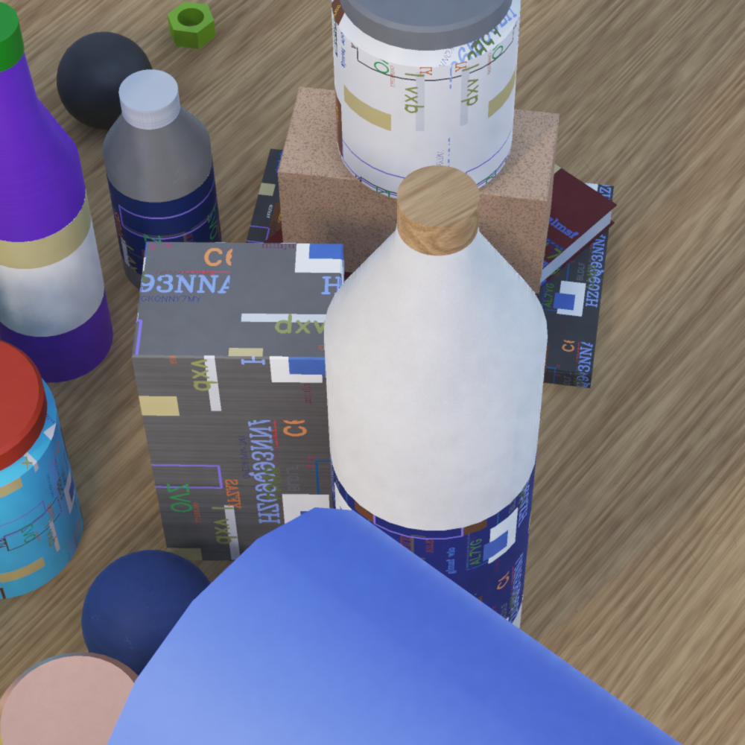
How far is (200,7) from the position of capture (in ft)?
3.927

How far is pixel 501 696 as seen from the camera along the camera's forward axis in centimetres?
44.4

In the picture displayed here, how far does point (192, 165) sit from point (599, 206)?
0.230 m

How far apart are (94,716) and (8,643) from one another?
17.2 cm

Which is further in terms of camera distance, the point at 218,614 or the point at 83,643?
the point at 83,643

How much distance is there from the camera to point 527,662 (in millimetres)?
456

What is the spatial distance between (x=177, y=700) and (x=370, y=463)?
331mm

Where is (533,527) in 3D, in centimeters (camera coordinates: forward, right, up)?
(98.3, 8.1, -7.9)

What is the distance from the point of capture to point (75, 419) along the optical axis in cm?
102.7

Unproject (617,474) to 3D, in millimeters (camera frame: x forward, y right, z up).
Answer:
(1001, 127, -53)

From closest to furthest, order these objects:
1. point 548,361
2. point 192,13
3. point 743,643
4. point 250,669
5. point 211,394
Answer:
point 250,669 → point 211,394 → point 743,643 → point 548,361 → point 192,13

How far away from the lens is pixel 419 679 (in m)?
0.443

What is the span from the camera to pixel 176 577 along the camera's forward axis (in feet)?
2.941

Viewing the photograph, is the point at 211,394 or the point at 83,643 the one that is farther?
the point at 83,643

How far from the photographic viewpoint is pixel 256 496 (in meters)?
0.925

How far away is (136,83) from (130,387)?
0.163 meters

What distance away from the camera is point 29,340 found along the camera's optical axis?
1.014m
